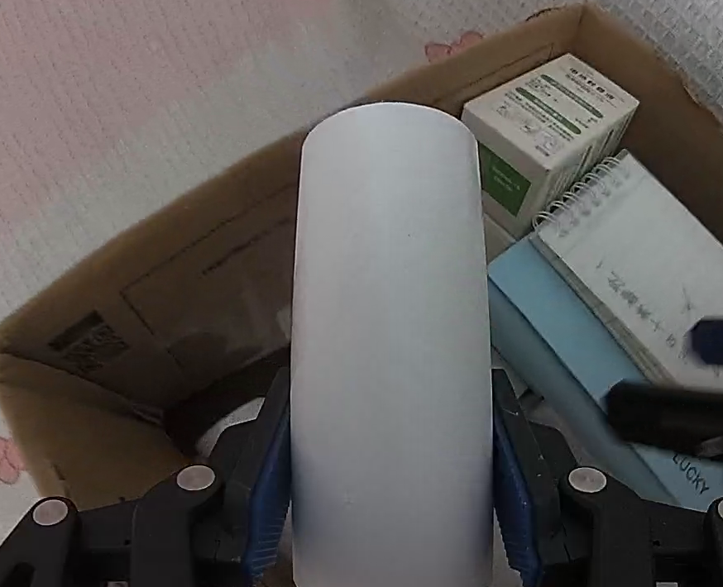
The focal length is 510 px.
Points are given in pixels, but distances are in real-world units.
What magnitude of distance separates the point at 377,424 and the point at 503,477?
0.027 m

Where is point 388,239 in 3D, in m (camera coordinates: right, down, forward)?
(0.005, -0.011, 0.100)

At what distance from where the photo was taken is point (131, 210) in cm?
35.0

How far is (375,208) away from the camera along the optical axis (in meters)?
0.101

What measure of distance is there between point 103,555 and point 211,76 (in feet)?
1.224

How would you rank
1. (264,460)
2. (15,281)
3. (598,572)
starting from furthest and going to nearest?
(15,281) → (264,460) → (598,572)

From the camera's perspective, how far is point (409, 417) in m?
0.092

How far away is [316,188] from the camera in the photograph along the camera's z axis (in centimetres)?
11.0

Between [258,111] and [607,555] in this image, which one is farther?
[258,111]

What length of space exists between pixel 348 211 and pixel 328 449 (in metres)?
0.048

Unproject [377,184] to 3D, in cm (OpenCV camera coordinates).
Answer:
(0.3, -2.2, 10.2)

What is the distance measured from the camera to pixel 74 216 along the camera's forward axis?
1.121ft

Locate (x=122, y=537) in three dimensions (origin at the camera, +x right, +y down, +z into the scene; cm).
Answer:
(-4.1, 4.1, 7.1)

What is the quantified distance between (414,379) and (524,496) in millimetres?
30

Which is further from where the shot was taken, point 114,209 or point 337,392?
point 114,209

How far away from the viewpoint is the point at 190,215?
0.157 metres

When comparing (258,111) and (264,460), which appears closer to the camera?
(264,460)

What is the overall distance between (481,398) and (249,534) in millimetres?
52

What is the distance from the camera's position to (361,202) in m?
0.102

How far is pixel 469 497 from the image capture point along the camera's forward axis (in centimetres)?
9.2

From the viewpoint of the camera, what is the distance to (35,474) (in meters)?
0.120

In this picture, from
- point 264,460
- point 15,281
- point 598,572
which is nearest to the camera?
point 598,572

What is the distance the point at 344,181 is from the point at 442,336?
0.124ft
